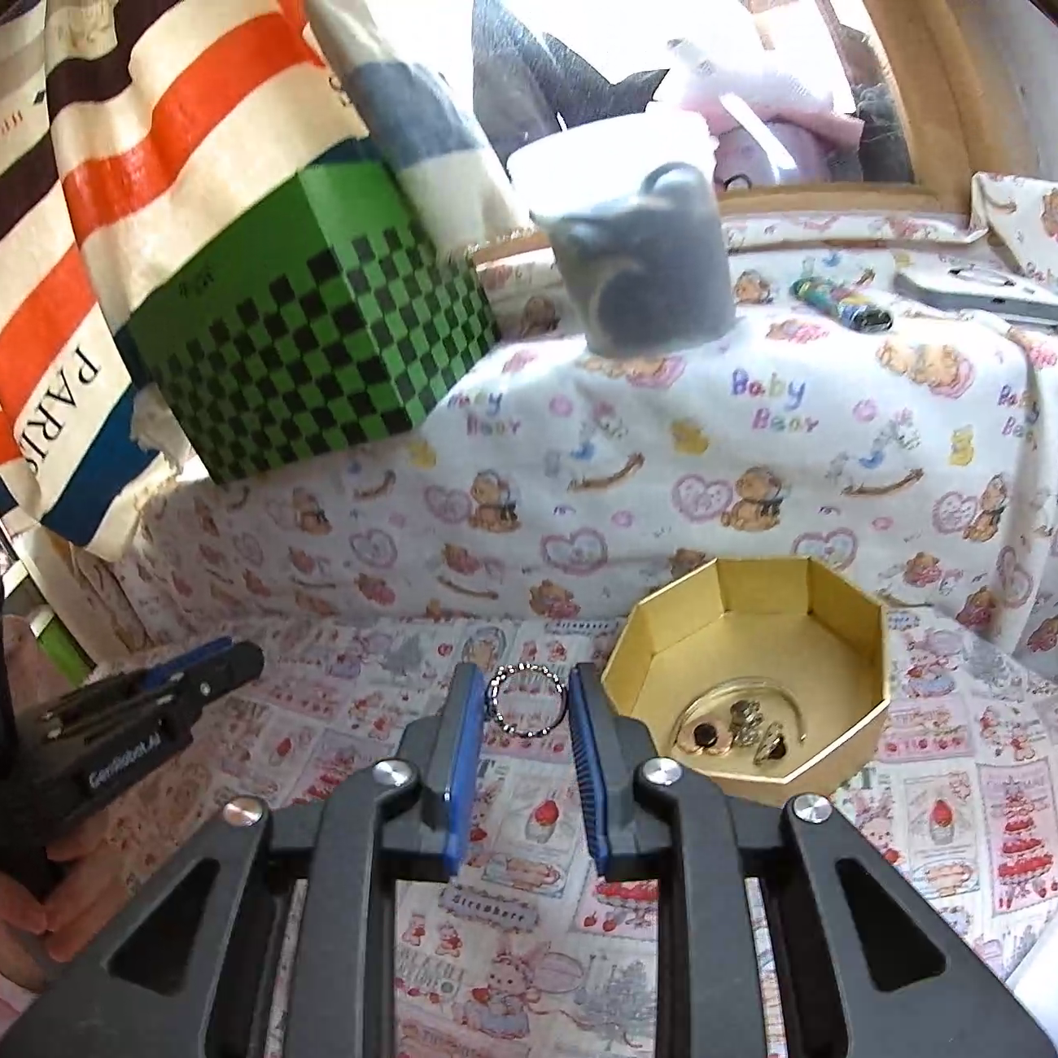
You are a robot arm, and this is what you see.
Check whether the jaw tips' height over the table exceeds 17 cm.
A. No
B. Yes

A

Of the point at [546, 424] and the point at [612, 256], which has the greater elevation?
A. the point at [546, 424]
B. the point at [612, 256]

B

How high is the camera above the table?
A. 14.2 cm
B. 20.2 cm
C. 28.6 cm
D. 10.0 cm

B

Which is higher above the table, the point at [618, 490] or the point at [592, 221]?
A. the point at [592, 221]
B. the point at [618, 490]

A

